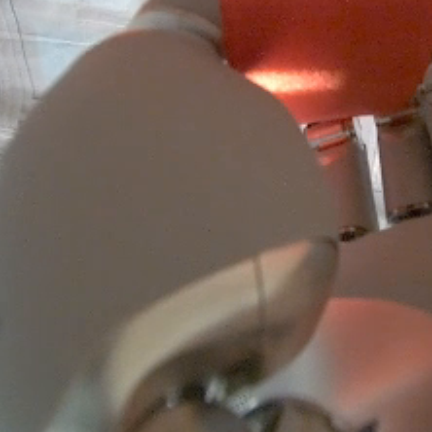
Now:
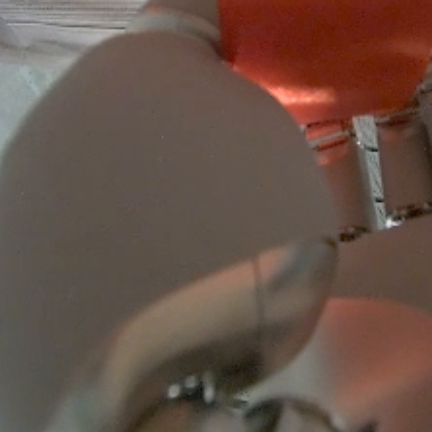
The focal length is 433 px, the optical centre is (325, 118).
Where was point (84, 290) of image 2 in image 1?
on the gripper
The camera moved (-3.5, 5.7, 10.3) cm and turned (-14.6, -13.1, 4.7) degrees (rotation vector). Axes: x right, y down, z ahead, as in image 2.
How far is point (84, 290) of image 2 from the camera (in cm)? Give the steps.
In image 1: it moves with the camera, so can't triangulate
Depth by eye ≈ 4.6 cm
